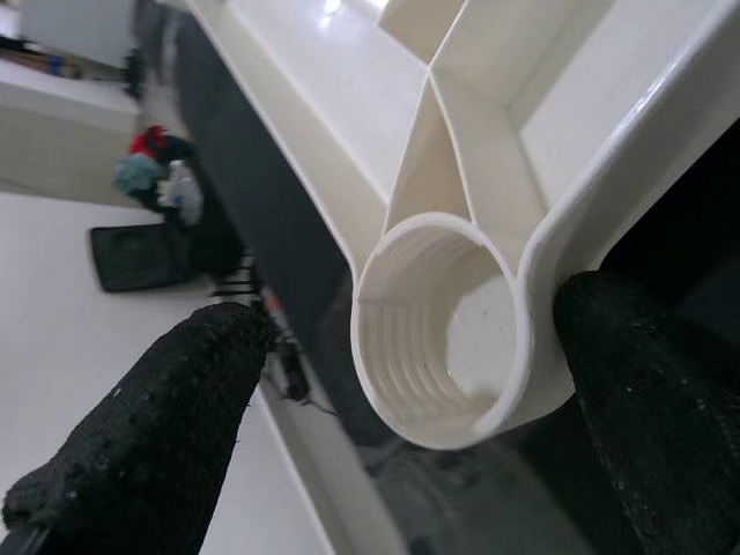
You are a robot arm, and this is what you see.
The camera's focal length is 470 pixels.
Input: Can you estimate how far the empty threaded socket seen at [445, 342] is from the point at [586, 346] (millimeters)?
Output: about 59 mm
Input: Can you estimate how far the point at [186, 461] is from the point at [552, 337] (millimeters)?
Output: about 68 mm
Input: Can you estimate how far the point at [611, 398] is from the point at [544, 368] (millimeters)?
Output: about 21 mm
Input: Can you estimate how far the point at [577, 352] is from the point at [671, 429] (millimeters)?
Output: about 22 mm
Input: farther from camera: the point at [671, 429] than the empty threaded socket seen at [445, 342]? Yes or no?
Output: no
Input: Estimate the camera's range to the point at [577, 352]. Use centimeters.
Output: about 8 cm
